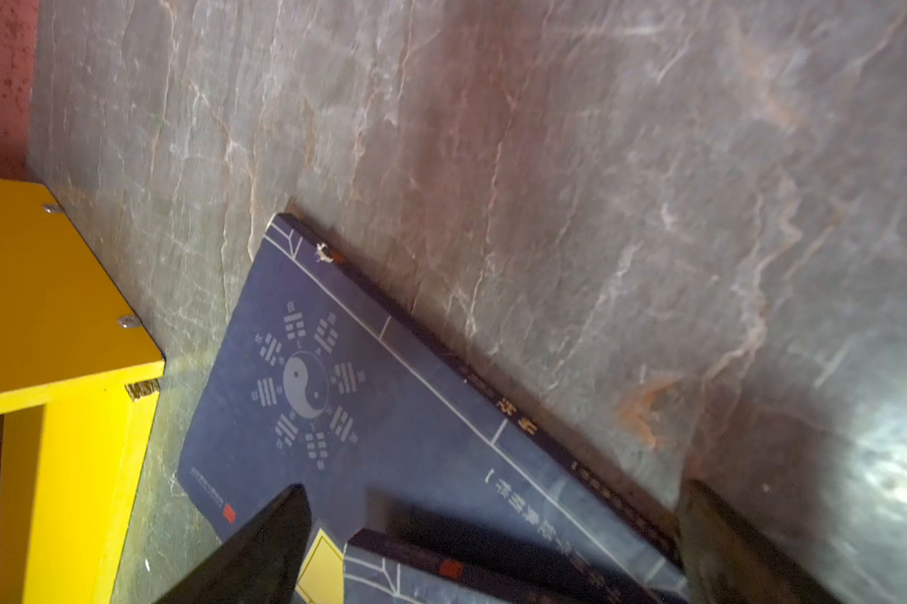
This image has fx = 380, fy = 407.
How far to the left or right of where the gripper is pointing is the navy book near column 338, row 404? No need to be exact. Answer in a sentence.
The sideways correction needed to align the end effector with the navy book near column 338, row 404 is 5 cm left.
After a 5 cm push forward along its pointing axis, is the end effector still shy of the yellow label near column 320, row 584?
No
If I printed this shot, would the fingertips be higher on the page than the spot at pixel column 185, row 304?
No.
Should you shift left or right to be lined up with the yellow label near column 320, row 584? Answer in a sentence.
The lateral correction needed for the yellow label near column 320, row 584 is to the left.
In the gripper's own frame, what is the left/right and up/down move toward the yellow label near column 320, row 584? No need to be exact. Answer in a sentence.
The sideways and vertical offset from the gripper's axis to the yellow label near column 320, row 584 is 6 cm left and 7 cm down.
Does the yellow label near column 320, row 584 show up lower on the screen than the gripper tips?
Yes.
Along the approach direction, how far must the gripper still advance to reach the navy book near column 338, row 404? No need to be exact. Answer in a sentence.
The forward offset of the navy book near column 338, row 404 from the gripper's fingertips along the gripper's pointing direction is 4 cm.
